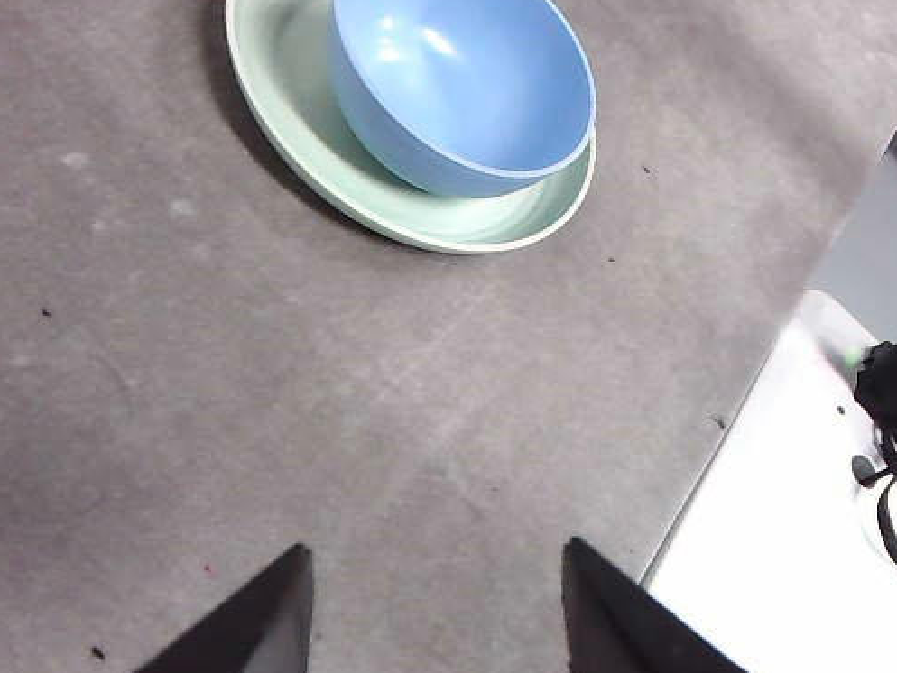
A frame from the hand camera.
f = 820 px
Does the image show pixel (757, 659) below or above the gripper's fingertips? below
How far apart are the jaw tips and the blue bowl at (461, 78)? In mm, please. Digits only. 373
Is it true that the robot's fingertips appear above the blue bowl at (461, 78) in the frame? no
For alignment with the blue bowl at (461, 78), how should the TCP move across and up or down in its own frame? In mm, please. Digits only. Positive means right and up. 10, 63
